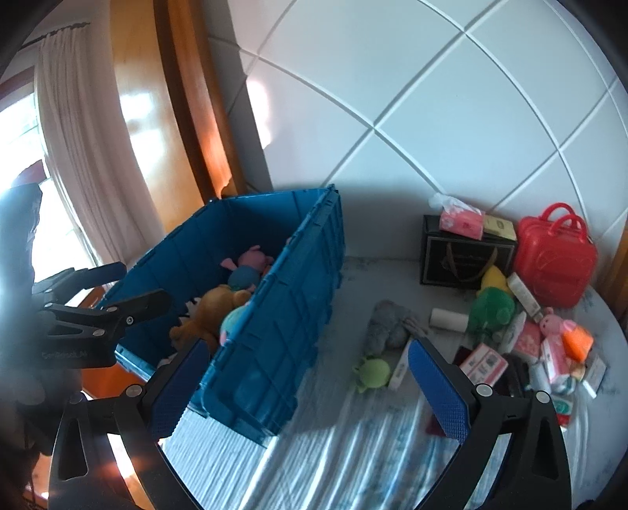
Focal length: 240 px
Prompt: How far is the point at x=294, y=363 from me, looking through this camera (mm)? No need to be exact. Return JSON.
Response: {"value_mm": 352}

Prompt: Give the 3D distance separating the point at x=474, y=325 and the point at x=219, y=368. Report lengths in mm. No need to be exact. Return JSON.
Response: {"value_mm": 562}

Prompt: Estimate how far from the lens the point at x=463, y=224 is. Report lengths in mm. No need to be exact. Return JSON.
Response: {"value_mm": 503}

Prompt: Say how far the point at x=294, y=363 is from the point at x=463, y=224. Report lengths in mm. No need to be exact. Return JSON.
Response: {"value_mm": 500}

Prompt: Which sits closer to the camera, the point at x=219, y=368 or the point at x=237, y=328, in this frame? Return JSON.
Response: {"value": "point at x=219, y=368"}

